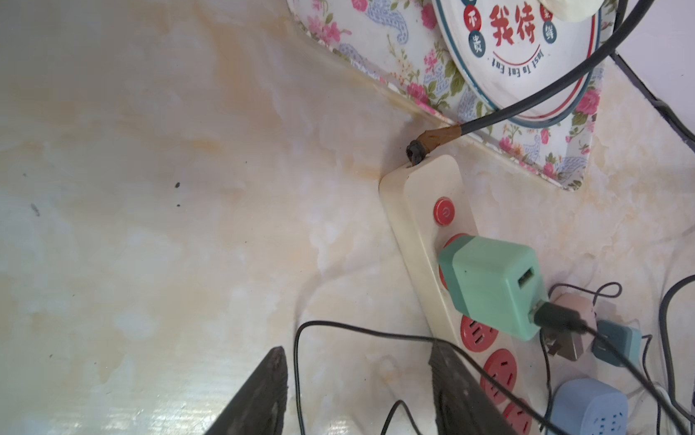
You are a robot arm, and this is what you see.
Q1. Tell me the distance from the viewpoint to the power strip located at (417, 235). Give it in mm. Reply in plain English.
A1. Somewhere near 171mm.

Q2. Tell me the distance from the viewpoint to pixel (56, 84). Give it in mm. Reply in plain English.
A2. Somewhere near 118mm.

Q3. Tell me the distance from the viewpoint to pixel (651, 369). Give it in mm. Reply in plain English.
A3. Somewhere near 391mm.

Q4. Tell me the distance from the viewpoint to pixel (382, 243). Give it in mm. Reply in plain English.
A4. Somewhere near 191mm.

